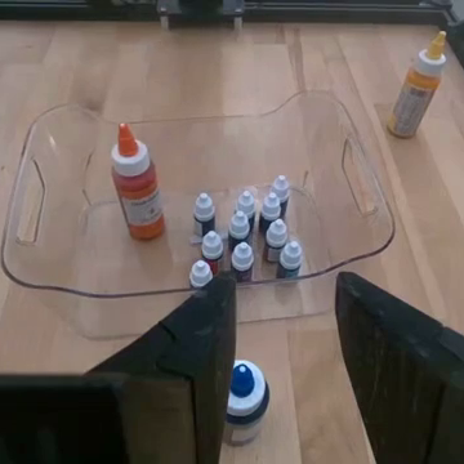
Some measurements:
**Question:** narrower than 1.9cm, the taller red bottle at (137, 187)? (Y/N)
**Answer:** N

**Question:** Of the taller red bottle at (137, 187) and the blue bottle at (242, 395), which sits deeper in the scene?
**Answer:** the taller red bottle

